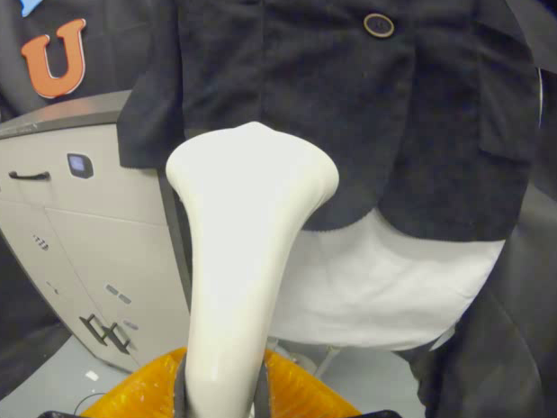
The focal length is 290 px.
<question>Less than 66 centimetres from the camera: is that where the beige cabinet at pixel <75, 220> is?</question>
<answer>yes</answer>
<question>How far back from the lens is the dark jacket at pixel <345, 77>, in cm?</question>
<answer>19.7 centimetres</answer>
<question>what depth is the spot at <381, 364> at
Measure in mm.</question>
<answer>853 millimetres</answer>
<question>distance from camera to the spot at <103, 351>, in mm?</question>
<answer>738 millimetres</answer>
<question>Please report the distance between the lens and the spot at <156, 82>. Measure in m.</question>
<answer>0.244 metres</answer>
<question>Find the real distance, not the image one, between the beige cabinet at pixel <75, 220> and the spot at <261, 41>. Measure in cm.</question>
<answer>39.5 centimetres</answer>
